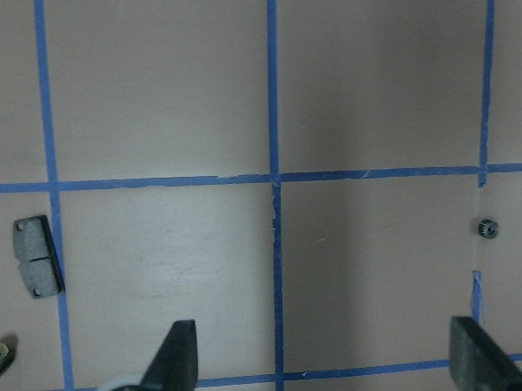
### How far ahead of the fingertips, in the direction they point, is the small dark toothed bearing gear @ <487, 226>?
32.3 cm

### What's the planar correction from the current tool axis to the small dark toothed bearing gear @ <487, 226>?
right 22.1 cm, then down 3.4 cm

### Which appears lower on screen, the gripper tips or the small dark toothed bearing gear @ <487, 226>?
the gripper tips

